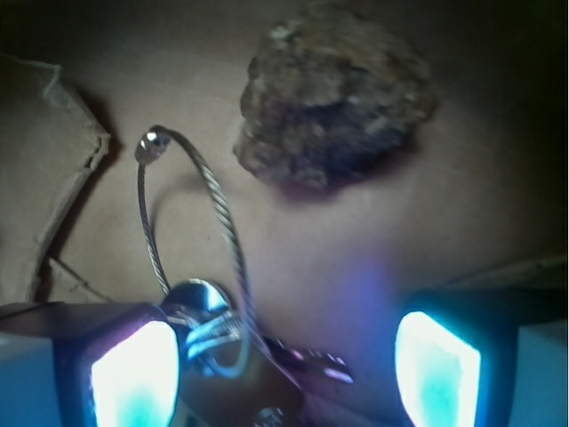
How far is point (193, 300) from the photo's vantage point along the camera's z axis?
0.232ft

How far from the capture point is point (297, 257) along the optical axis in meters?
0.072

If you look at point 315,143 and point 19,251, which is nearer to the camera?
point 315,143

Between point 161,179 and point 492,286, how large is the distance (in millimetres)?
85

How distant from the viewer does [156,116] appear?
78mm

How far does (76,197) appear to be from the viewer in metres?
0.077

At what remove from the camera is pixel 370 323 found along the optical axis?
2.67 inches

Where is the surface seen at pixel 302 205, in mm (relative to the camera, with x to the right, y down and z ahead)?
(8, -3, 72)

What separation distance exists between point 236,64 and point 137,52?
2.9 cm

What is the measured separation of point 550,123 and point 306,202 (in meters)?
0.059

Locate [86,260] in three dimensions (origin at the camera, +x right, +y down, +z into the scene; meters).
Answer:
(-0.051, 0.012, 0.079)

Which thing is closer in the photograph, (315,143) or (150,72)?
(315,143)

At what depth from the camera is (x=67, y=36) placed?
8.2 cm

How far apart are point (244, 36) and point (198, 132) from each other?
0.026 meters

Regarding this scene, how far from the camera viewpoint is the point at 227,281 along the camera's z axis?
0.074 m

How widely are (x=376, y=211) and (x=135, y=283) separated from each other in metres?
0.064

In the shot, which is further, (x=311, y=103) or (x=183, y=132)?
(x=183, y=132)

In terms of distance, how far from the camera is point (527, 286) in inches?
2.46

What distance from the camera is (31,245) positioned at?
0.259 ft

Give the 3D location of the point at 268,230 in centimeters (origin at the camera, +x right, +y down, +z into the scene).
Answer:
(0.0, 0.3, 7.3)

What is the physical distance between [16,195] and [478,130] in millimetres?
125
